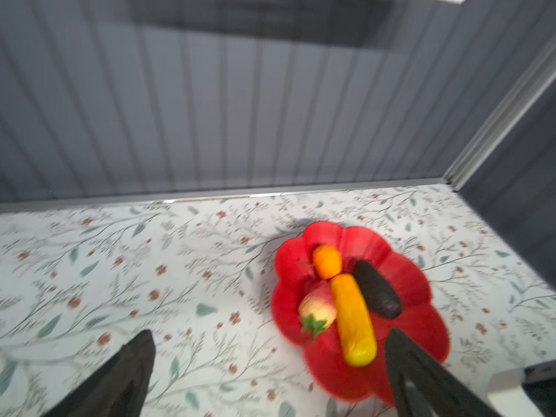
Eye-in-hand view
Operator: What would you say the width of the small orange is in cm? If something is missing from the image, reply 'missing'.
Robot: ~4.3 cm
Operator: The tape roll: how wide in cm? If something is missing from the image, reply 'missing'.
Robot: missing
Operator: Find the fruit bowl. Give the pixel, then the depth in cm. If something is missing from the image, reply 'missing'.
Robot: (351,232), 42.4 cm
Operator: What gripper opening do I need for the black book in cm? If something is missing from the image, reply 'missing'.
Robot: missing
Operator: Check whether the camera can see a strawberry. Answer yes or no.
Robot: yes
